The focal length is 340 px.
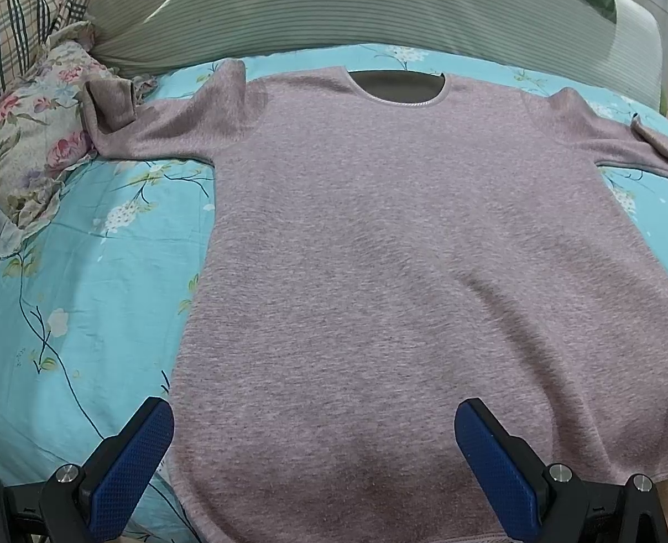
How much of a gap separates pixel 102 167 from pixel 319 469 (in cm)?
48.0

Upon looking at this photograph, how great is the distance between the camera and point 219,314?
0.748ft

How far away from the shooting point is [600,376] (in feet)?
0.615

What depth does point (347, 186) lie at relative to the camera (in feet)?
1.047

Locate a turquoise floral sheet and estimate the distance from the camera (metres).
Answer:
[61, 284], 0.262 metres

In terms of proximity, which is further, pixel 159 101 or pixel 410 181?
pixel 159 101

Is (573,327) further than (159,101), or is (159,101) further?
(159,101)

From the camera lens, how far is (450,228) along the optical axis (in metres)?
0.283

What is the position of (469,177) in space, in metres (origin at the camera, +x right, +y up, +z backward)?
(0.142, 0.100, -0.331)

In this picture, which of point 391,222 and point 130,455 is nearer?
point 130,455

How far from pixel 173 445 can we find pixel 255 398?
61 millimetres

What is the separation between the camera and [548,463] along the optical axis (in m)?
0.157

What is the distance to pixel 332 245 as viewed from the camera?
270mm

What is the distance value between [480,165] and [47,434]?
0.482m

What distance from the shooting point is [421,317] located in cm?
22.5

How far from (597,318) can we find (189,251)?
0.352 m

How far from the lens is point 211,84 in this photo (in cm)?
39.1

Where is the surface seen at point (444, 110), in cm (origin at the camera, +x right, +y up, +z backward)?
(16.1, 23.4, -43.7)
